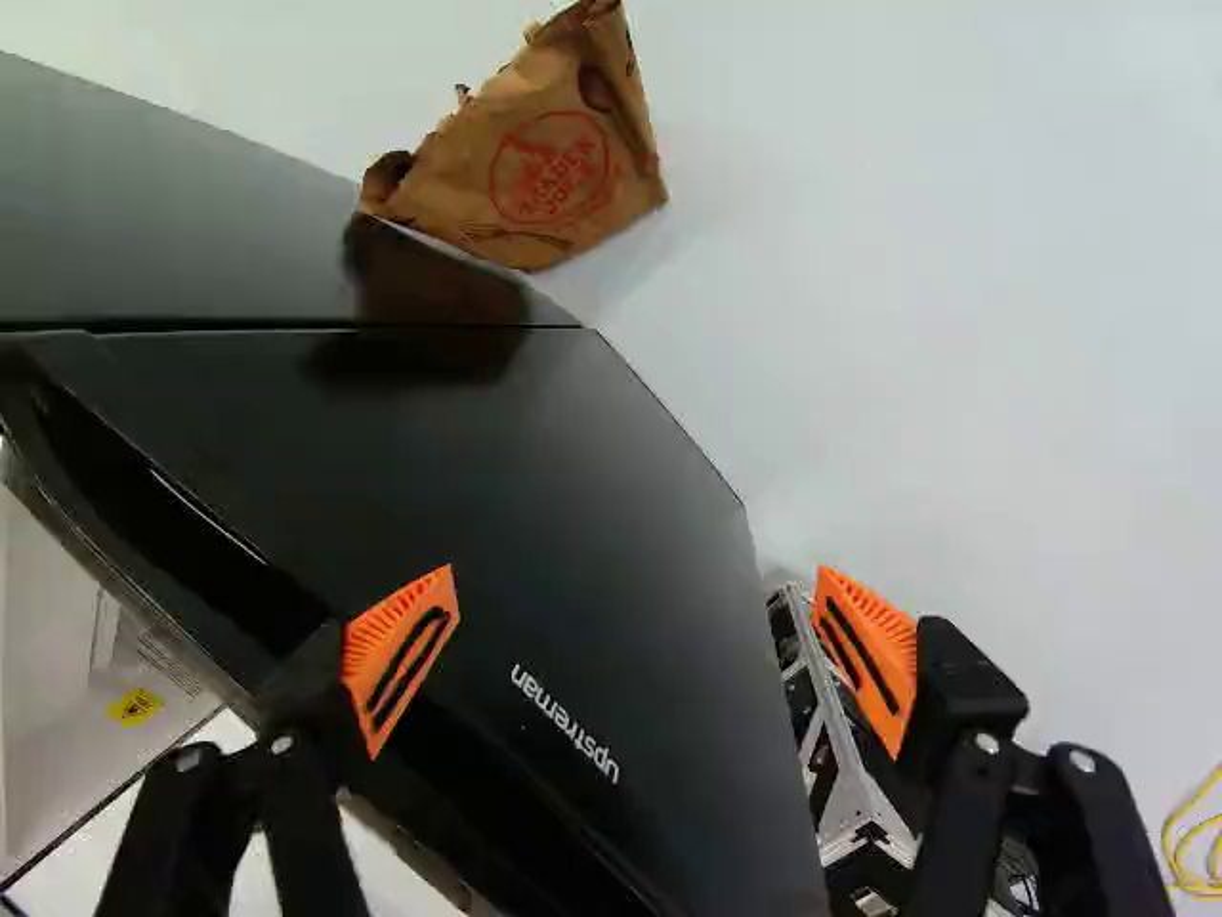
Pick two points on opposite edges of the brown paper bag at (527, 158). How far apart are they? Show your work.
True size: about 35.6 cm
Edge pixels: (415, 228), (642, 87)
Apparent size = sqrt((642 - 415)^2 + (228 - 87)^2) = 267 px
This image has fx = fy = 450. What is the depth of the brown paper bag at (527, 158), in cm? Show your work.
Distance from the camera = focal length * true size / apparent size = 450 * 35.6 / 267 = 60.0 cm
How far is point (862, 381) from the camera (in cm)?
83.6
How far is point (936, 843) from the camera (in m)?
0.083
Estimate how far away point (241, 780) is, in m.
0.102
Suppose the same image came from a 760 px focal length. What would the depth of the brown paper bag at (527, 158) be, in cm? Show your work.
Distance from the camera = focal length * true size / apparent size = 760 * 35.6 / 267 = 101.3 cm
